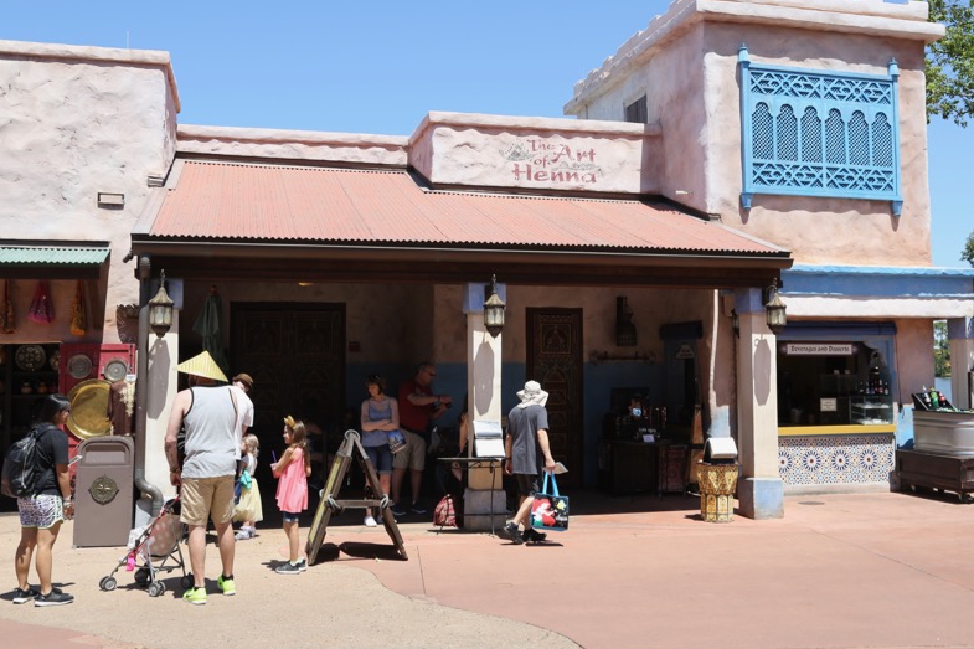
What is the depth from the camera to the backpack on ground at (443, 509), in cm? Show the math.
Edge pixels: (445, 495), (445, 528)
Physical size across the view ≈ 35.6 cm
Size in the image = 528 − 495 = 33 px
Focal length ≈ 1030 px
Depth = focal length × physical size / size in the image = 1030 × 35.6 / 33 = 1111.2 cm
